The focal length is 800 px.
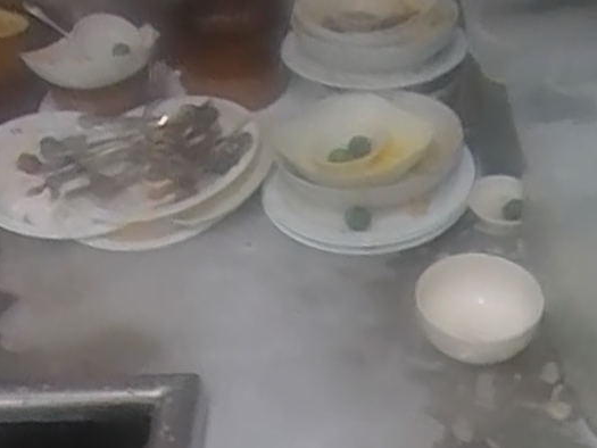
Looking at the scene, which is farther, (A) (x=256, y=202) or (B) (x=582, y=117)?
(A) (x=256, y=202)

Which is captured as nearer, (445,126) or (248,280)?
(248,280)

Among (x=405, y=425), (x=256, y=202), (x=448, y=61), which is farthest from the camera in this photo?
(x=448, y=61)

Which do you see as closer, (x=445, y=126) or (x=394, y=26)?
(x=445, y=126)

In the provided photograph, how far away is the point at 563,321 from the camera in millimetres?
713

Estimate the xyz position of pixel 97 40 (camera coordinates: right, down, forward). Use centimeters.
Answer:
(-26.6, -24.3, 104.7)

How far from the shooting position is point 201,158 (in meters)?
0.927

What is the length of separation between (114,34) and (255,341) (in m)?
0.497

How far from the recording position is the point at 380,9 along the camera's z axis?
106.2 centimetres

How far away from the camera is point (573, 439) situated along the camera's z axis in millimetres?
656

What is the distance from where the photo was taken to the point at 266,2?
106.6 centimetres

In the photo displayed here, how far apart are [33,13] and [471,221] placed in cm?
67.5

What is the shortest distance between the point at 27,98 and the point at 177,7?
0.819 feet

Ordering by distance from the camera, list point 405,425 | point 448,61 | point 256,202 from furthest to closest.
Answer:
point 448,61, point 256,202, point 405,425

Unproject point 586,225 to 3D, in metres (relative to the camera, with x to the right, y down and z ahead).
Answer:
(0.255, 0.002, 0.709)

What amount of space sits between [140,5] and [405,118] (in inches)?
19.07

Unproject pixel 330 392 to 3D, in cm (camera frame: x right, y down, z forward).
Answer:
(2.9, 15.2, 71.5)

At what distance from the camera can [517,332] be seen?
682mm

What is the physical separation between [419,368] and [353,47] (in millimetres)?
468

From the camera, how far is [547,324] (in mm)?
736

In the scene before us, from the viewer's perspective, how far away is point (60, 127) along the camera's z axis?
1.012m

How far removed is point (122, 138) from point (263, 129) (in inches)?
6.96

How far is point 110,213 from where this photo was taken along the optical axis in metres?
0.897
